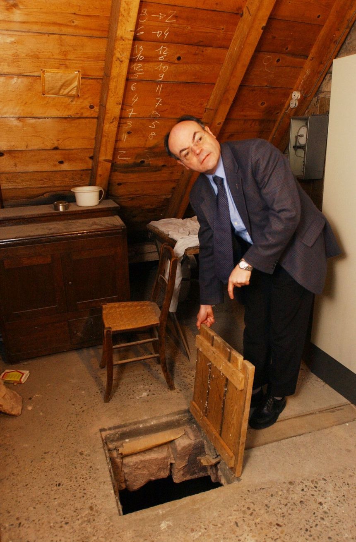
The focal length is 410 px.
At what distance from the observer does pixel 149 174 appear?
3121mm

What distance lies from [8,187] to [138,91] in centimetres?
110

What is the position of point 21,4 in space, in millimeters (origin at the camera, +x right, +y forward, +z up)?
(-750, 1961, 1278)

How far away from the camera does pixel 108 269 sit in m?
2.64

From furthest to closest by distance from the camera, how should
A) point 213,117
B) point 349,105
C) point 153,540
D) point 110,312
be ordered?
point 213,117 > point 110,312 > point 349,105 > point 153,540

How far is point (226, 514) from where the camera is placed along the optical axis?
162 cm

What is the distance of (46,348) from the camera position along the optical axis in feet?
8.76

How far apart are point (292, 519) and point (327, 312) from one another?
3.50ft

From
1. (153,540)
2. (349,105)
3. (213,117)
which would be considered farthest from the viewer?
(213,117)

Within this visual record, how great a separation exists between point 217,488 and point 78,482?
597mm

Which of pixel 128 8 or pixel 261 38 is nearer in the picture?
pixel 128 8

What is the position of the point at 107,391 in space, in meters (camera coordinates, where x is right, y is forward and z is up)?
(-0.38, 2.21, -0.65)

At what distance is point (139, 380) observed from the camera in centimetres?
245

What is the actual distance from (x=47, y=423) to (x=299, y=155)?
2.29 meters

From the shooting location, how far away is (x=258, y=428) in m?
2.07

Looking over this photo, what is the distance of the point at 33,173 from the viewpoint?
2764mm

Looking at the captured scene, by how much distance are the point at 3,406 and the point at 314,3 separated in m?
2.85

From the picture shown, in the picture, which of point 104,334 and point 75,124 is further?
point 75,124

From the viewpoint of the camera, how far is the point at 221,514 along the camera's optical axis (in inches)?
63.8

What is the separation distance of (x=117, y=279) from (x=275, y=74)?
1746mm

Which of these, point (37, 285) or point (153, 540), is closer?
point (153, 540)

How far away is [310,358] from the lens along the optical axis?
2.51 meters

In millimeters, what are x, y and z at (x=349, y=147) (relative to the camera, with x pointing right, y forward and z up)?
(804, 1923, 578)
